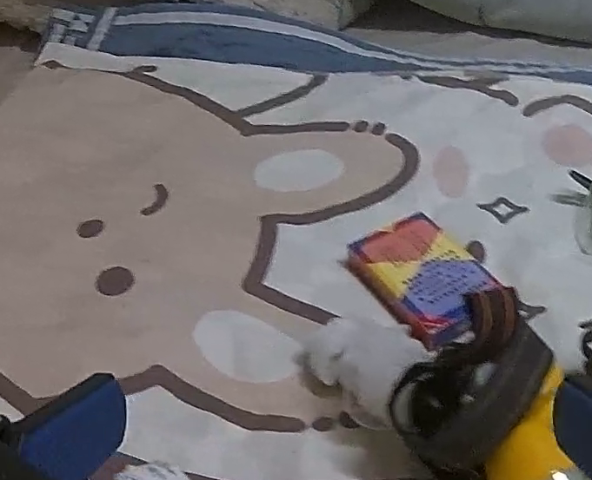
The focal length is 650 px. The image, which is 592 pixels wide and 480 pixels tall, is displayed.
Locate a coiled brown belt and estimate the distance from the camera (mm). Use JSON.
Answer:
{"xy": [472, 385], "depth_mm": 255}

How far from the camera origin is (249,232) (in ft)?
1.420

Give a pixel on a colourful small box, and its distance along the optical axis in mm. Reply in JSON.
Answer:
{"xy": [418, 279], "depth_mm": 383}

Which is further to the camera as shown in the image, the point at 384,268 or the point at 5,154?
the point at 5,154

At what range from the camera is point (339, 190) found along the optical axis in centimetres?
46.6

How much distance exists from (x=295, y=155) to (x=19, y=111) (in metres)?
0.228

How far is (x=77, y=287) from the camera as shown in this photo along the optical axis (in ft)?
1.243

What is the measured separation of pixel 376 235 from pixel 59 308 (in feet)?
0.665

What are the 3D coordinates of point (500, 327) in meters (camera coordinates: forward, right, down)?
(0.259, 0.085, 0.037)

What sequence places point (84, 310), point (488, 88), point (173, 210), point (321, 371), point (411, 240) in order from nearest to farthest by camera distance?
point (321, 371)
point (84, 310)
point (411, 240)
point (173, 210)
point (488, 88)

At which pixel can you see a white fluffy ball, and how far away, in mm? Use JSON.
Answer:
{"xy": [349, 360], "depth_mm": 320}

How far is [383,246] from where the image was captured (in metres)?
0.407

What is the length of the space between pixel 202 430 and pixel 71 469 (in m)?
0.214

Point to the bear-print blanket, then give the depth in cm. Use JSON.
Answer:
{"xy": [131, 205], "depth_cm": 44.5}

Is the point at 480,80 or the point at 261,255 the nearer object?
the point at 261,255

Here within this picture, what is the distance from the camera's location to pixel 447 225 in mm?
439

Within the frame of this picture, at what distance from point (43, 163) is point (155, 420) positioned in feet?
0.773

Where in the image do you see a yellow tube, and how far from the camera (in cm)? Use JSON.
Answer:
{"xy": [529, 471], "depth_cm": 25.4}

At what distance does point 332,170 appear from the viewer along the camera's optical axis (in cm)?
48.2

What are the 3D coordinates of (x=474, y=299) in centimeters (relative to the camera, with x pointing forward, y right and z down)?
(26.9, 7.6, 2.5)

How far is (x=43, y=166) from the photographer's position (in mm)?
456

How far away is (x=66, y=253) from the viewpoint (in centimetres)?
39.9
